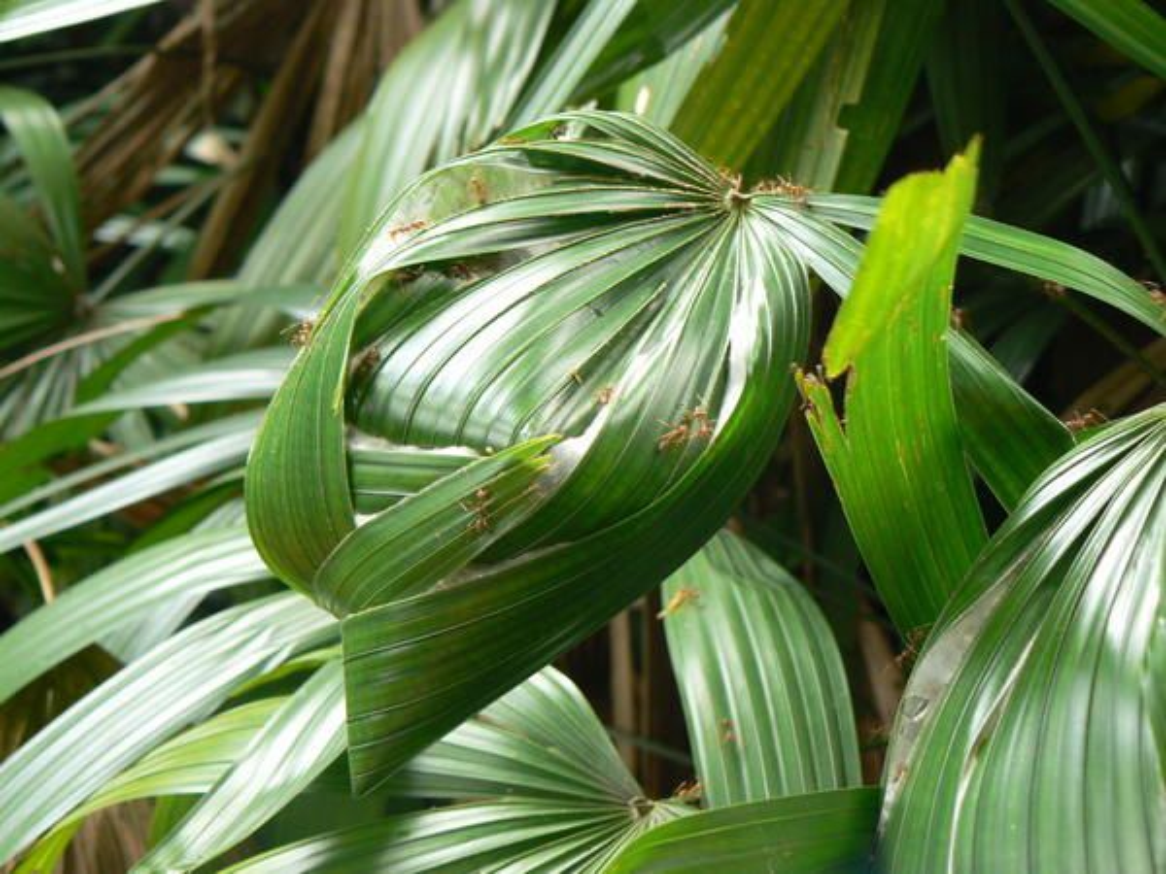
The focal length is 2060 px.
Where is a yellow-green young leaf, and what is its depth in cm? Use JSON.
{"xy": [902, 401], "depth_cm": 45.7}
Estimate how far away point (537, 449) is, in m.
0.454
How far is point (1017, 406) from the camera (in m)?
0.485
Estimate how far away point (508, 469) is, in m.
0.453
